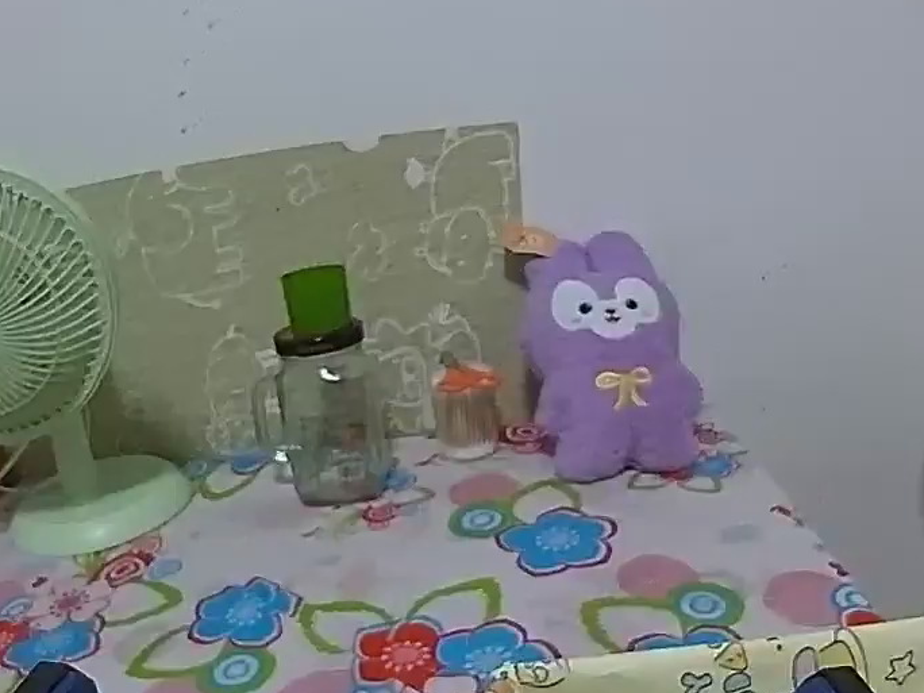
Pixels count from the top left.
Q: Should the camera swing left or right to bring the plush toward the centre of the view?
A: right
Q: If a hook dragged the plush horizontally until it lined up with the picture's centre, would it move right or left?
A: left
